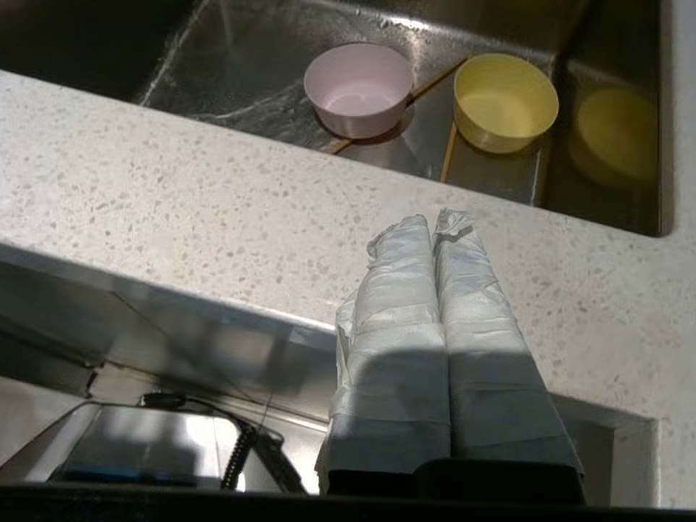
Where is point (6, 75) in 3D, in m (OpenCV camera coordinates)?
(-0.194, -0.106, 0.279)

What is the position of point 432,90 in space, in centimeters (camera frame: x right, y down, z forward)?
(10.4, -20.9, 56.6)

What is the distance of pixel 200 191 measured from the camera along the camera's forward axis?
252mm

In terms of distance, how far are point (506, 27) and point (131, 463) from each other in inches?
32.16

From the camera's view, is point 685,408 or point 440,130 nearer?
point 685,408

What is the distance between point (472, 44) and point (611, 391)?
521 millimetres

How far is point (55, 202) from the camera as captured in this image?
0.248 metres

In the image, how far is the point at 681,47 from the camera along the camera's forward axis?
0.992 feet

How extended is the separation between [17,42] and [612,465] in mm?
522

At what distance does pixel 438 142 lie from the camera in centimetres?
53.5

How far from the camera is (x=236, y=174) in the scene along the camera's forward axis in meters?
0.256

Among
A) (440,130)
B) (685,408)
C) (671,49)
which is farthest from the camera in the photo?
(440,130)

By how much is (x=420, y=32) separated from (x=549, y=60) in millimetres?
171

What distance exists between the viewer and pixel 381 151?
52.9cm

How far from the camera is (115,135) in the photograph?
0.868ft

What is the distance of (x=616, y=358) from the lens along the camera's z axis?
0.706ft

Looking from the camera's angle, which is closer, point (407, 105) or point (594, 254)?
point (594, 254)

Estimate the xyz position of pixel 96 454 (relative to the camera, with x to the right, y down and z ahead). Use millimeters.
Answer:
(-380, 293, 732)

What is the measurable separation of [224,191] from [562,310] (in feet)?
0.606

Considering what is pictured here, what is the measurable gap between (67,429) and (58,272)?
62.3 centimetres

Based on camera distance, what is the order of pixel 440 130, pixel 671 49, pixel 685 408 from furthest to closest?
1. pixel 440 130
2. pixel 671 49
3. pixel 685 408

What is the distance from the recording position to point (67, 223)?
243mm

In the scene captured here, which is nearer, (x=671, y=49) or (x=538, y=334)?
(x=538, y=334)
